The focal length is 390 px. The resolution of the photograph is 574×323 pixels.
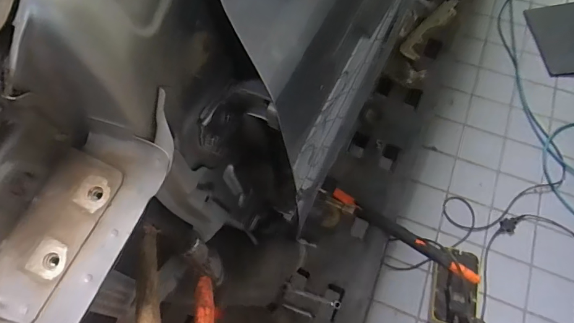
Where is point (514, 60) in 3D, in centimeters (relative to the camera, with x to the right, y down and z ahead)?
(131.0, -58.3, 230.9)

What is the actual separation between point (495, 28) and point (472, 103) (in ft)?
2.135

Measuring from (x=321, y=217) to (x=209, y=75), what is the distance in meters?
1.052

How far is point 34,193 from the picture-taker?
323mm

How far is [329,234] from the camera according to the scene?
136.0 centimetres

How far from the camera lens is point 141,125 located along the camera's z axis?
32.1cm

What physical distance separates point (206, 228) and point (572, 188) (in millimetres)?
2098

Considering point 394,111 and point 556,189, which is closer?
point 394,111

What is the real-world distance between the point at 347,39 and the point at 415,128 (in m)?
0.948

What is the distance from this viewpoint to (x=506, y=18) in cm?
241.1

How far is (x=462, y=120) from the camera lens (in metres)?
2.127

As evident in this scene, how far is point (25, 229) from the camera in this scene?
314 mm

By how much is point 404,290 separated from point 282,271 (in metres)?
1.316

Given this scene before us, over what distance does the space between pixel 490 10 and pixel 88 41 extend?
2753 millimetres

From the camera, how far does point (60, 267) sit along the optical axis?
0.998 ft

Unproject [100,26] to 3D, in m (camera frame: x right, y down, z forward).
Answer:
(-0.130, -0.094, 0.266)

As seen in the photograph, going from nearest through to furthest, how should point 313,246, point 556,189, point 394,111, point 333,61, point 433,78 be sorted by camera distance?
1. point 333,61
2. point 313,246
3. point 394,111
4. point 433,78
5. point 556,189

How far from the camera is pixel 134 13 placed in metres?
0.276

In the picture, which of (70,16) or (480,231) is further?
(480,231)

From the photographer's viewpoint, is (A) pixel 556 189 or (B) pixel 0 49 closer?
(B) pixel 0 49

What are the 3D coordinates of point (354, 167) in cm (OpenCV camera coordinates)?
(26.3, 2.3, 153.9)

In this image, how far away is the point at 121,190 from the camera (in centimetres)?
32.7

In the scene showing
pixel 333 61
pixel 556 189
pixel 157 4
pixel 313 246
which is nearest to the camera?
pixel 157 4
